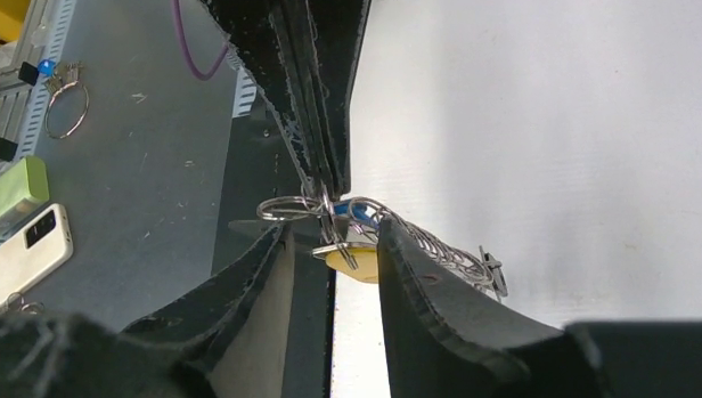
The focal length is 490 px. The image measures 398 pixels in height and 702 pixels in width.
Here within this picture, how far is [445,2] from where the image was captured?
474mm

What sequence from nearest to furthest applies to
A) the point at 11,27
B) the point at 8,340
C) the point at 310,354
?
1. the point at 8,340
2. the point at 310,354
3. the point at 11,27

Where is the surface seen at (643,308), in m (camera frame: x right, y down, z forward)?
(0.198, 0.074, 0.340)

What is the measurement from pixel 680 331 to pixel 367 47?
1.605 feet

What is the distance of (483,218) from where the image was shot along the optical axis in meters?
0.399

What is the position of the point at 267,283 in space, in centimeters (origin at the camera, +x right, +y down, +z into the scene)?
(-1.6, 1.6, 9.5)

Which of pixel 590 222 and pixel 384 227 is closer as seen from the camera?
pixel 384 227

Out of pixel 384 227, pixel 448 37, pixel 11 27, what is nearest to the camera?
pixel 384 227

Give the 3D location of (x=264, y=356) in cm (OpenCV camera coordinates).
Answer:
(-1.5, 2.8, 8.8)

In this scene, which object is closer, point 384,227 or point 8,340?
point 8,340

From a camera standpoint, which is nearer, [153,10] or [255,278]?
[255,278]

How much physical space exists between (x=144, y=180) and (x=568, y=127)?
44.9cm

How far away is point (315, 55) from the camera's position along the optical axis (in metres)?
0.118

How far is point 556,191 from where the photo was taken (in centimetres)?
38.4

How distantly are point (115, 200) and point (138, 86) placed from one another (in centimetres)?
15.4

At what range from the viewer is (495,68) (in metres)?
0.434

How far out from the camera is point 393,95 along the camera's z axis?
0.466 meters

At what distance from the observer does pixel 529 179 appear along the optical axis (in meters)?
0.394

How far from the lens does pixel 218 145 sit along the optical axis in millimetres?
535

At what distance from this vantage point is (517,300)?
372mm

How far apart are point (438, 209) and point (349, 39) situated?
313 mm

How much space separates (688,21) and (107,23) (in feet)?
2.298

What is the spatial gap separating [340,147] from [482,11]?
375 mm
